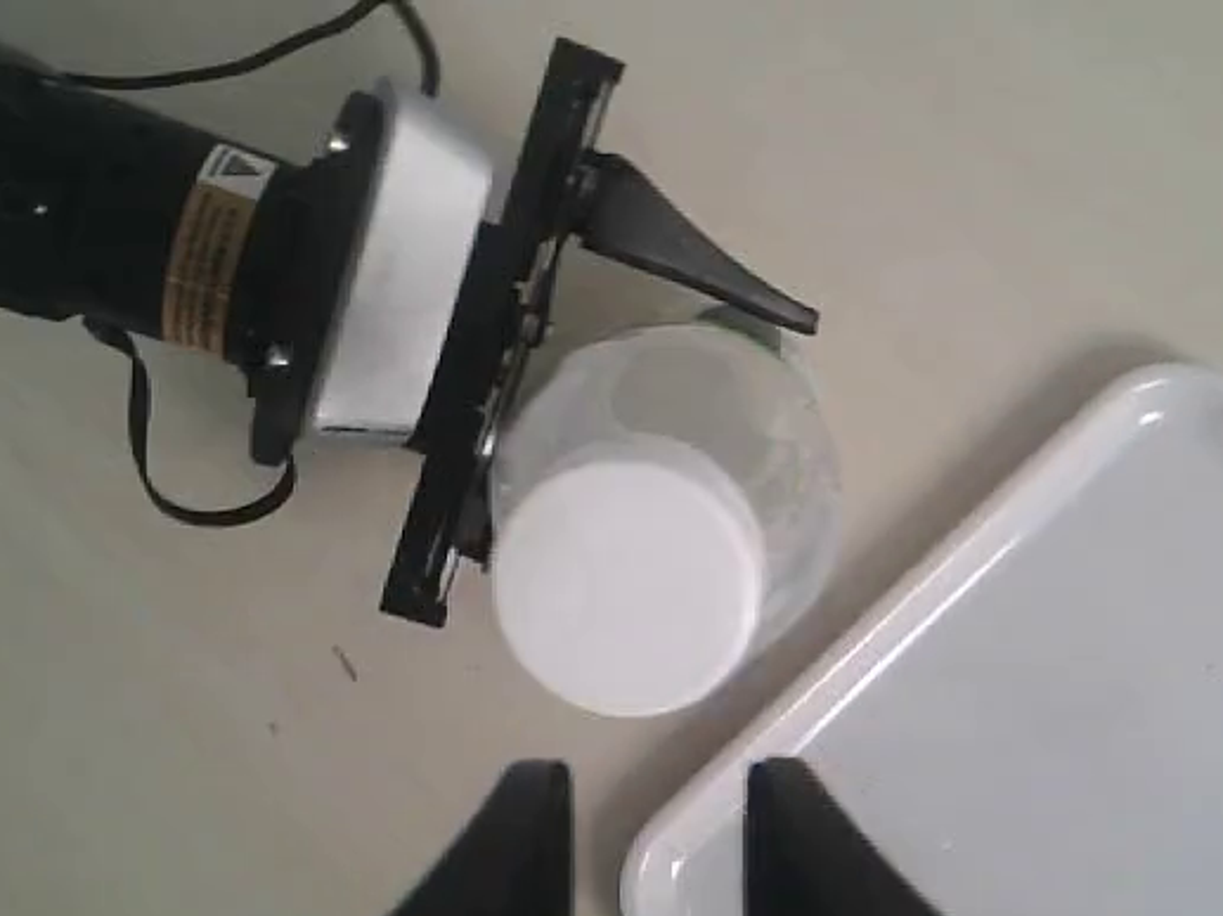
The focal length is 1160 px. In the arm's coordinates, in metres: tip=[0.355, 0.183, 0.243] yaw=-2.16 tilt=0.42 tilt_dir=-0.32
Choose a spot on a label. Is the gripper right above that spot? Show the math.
Label: at (230, 188)
Spot straight below the gripper: (732, 667)
Gap right in the picture ≈ -0.127 m
Gap up in the picture ≈ 0.125 m
Picture right, in the arm's axes = (cos(yaw), sin(yaw)) = (cos(-2.16), sin(-2.16)) = (-0.556, -0.831)
Picture up, in the arm's axes = (-sin(yaw), cos(yaw)) = (0.831, -0.556)
Move = gap right × picture right + gap up × picture up = -0.127 × (-0.556, -0.831) + 0.125 × (0.831, -0.556) = (0.174, 0.036) m
Target = tip + move = (0.355, 0.183) + (0.174, 0.036) = (0.529, 0.219) m
Length of the move = √(0.174² + 0.036²) = 0.178 m
Lined up (within 0.02 m)? 0.178 ≥ 0.02, so no
